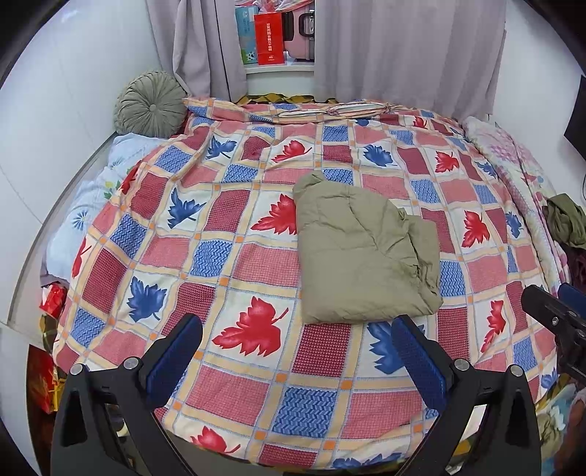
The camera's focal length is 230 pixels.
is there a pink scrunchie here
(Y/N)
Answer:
N
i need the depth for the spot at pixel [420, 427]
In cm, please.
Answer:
27.9 centimeters
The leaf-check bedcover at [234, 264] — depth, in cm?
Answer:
49.3 centimeters
